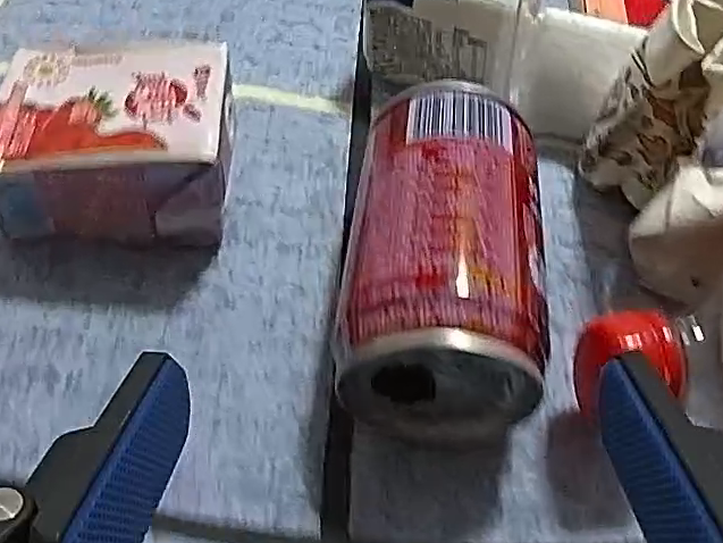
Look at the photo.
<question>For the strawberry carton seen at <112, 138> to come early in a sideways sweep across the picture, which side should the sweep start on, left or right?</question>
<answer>left</answer>
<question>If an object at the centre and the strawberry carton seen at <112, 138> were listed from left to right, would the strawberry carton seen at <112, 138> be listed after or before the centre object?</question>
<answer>before</answer>
